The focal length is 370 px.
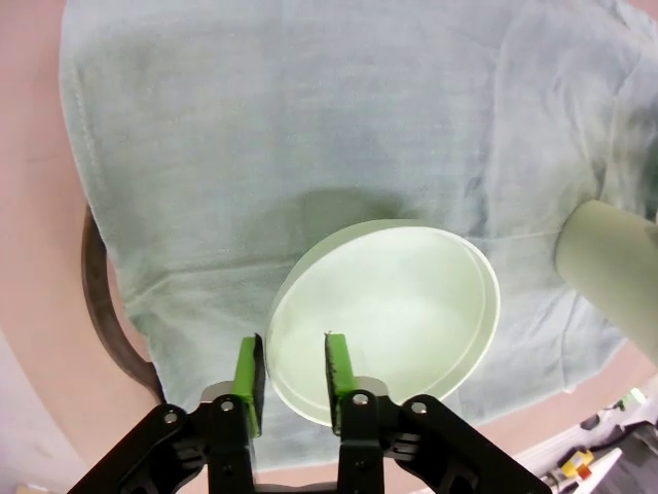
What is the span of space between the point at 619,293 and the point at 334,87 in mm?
195

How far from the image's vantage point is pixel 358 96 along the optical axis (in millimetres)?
167

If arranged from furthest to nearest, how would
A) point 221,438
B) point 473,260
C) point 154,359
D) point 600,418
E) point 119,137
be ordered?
point 600,418
point 154,359
point 473,260
point 119,137
point 221,438

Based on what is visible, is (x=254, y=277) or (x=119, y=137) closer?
(x=119, y=137)

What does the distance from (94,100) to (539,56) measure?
0.769 feet

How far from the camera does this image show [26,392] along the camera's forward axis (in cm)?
20.7

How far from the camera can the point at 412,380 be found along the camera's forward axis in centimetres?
19.6

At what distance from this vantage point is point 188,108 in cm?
15.5

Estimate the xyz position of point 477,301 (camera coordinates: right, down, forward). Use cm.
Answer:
(8.1, 2.4, 18.0)

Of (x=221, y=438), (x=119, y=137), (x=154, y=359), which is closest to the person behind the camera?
(x=221, y=438)

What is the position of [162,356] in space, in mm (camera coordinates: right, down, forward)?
(-91, 58, 196)

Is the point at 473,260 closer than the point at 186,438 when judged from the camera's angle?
No

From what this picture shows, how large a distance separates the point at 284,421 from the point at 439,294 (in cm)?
14.3

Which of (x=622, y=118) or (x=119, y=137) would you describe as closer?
(x=119, y=137)

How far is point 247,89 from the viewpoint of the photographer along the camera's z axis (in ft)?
0.514

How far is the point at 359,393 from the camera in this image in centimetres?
10.7

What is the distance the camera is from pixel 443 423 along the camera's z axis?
3.64 inches

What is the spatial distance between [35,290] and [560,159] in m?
0.339

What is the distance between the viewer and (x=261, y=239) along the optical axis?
7.41 inches

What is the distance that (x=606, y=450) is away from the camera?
792 millimetres

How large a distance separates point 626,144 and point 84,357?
415 mm

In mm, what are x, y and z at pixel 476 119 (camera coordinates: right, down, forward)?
(85, -73, 182)

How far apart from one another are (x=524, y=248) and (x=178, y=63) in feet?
0.756
